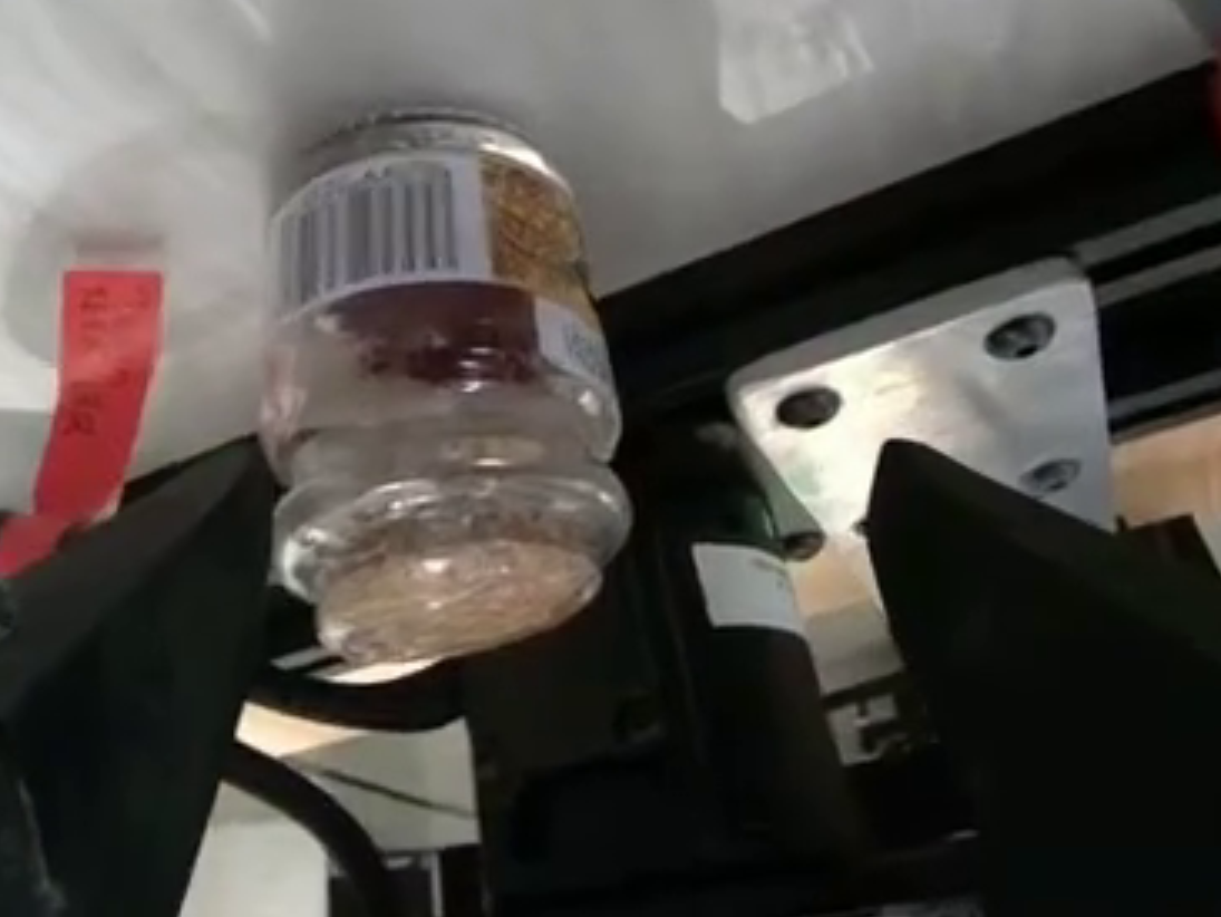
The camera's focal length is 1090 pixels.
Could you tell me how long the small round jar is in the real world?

I make the small round jar about 6.5 cm.

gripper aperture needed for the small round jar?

It measures about 4.0 cm.

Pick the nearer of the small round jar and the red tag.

The closer one is the small round jar.

